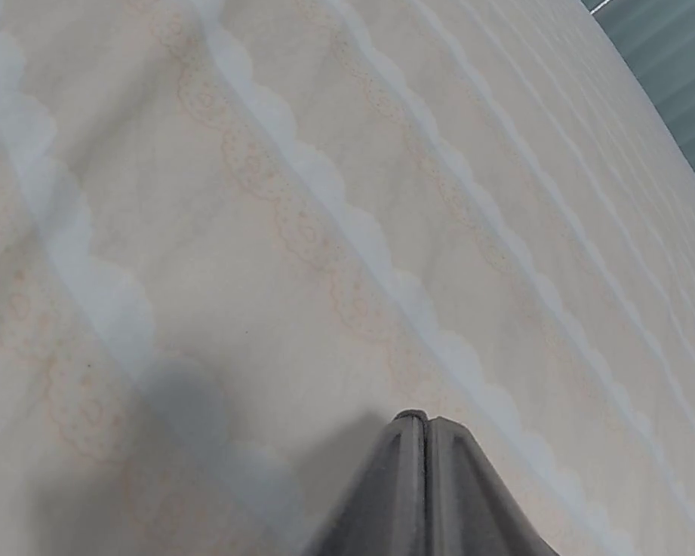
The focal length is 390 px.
Estimate the camera's range to the spot at (641, 535). Roughly is fine. 6 inches
Let me know the depth of the spot at (502, 385). Roughly is fine. 6 inches
Give me the range from the camera to the spot at (108, 339). Roughly is fine. 4 inches
Checking: how far is the spot at (108, 72) from the spot at (502, 385)? Roughly is fine. 7 inches
